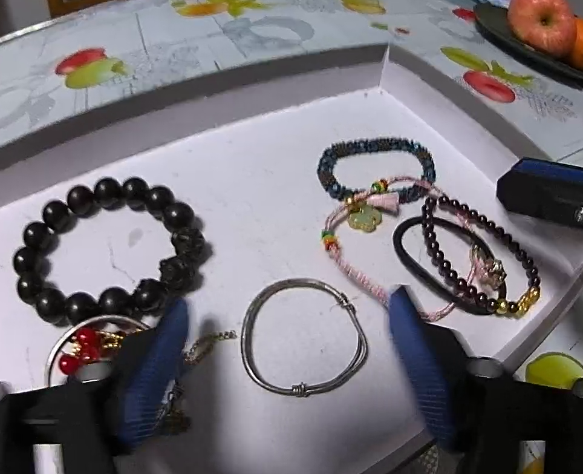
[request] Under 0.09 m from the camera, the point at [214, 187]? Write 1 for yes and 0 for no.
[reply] 0
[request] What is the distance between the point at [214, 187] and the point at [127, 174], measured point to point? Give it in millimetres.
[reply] 51
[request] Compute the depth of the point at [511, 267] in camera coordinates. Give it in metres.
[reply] 0.162
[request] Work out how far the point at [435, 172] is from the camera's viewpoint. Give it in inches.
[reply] 7.7
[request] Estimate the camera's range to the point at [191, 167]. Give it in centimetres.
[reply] 19.1
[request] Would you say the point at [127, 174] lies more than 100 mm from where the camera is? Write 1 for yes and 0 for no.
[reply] 1
